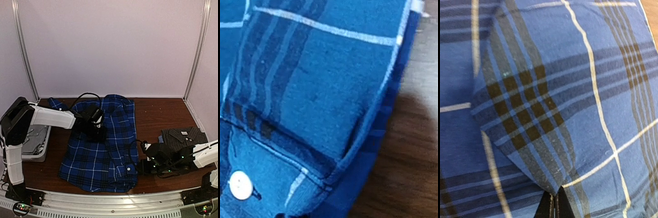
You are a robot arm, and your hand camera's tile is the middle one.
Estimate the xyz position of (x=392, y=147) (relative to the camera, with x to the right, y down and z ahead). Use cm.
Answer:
(2.9, 1.8, 12.4)

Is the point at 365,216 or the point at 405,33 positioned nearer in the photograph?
the point at 405,33

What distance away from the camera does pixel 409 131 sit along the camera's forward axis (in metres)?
0.122

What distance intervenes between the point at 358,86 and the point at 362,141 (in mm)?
21

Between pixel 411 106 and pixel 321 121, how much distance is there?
0.137 ft

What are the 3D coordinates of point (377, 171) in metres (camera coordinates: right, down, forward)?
(0.023, 0.029, 0.126)

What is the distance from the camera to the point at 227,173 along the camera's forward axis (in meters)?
0.121

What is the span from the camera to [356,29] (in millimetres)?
108

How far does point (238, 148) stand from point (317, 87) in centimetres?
4.5

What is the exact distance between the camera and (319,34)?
112 mm

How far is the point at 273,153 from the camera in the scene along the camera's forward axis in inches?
4.39

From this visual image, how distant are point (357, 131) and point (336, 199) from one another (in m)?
0.032

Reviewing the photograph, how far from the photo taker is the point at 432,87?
0.388 feet

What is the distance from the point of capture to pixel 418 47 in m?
0.120

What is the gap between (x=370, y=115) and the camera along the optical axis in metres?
0.107

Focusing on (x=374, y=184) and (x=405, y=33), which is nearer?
(x=405, y=33)

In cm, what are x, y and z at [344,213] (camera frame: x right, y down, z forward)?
(0.8, 4.7, 12.1)

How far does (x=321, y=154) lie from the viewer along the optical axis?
10.8 centimetres

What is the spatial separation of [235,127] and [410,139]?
0.258 ft

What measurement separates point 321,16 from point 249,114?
53 mm
